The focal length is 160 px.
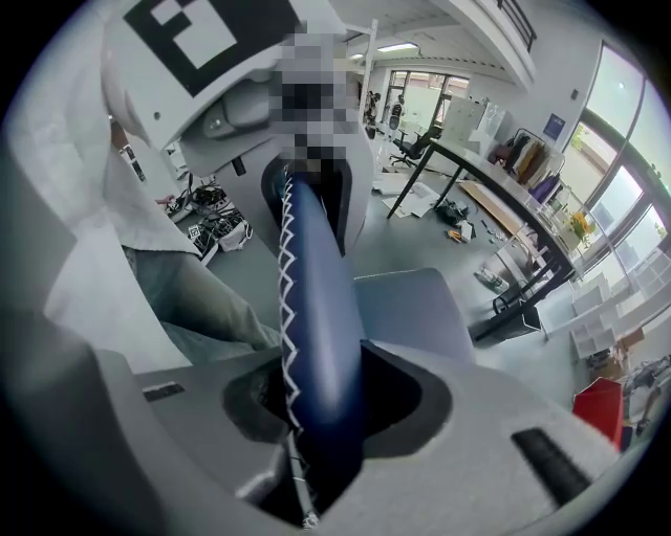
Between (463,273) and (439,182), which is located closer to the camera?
(463,273)

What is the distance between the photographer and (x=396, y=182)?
1884mm

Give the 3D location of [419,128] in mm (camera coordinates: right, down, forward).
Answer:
(2481, -4019, 3539)

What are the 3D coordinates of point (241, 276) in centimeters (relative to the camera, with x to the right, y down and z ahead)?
(-63.7, 9.6, 96.3)

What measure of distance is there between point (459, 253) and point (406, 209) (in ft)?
2.207

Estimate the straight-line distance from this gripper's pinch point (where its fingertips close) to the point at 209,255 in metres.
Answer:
1.173

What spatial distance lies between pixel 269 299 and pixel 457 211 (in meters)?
1.901

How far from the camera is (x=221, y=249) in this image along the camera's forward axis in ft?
3.409

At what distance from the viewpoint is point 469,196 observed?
2.027m

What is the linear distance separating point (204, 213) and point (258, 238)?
2.262ft

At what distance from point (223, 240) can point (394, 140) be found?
372.1 cm

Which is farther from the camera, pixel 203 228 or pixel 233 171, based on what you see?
pixel 203 228

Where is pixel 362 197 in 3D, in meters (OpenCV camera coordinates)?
(0.019, -0.048, 0.111)

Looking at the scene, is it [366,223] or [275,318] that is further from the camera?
[366,223]

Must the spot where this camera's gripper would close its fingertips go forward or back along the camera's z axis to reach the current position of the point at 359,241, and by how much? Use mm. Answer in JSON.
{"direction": "forward", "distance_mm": 1124}

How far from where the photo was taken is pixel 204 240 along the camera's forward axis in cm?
90.7

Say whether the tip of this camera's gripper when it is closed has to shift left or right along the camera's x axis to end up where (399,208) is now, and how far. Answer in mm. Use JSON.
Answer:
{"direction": "right", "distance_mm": 648}

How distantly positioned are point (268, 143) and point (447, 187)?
1834 millimetres

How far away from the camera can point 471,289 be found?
1043mm

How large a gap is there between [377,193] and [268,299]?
1529 mm

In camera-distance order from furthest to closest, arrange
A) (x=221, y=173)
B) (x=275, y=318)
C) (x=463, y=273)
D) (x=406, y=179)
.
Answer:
(x=406, y=179) > (x=463, y=273) > (x=275, y=318) > (x=221, y=173)

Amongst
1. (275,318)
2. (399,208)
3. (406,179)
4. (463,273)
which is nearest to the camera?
(275,318)

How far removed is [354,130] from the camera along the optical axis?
0.268ft

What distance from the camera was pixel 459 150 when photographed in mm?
799

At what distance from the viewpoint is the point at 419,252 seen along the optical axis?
1207 millimetres

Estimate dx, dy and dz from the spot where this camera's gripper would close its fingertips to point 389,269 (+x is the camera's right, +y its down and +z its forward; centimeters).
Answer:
(38.8, -0.2, 100.0)

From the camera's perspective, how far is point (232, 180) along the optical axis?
7.8cm
